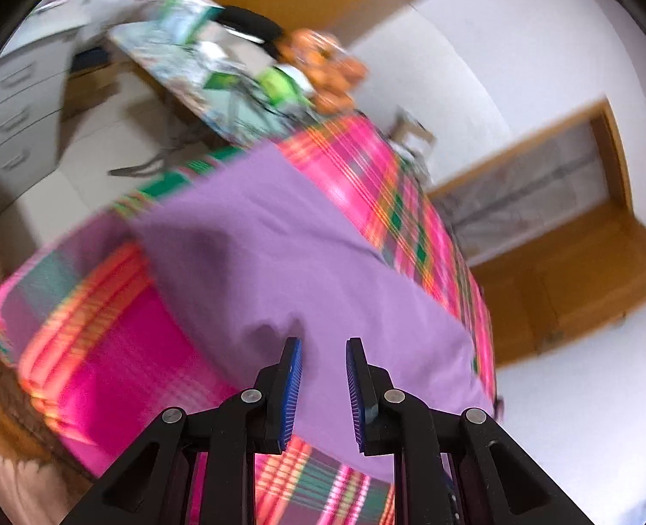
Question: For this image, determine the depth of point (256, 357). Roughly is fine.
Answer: It's roughly 0.14 metres from the lens.

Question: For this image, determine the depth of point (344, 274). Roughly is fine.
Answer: It's roughly 0.22 metres from the lens.

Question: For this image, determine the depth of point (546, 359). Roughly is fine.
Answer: It's roughly 1.07 metres from the lens.

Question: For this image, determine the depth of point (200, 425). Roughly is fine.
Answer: It's roughly 0.06 metres from the lens.

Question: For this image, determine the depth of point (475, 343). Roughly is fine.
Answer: It's roughly 0.51 metres from the lens.

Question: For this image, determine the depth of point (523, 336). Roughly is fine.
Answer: It's roughly 1.10 metres from the lens.

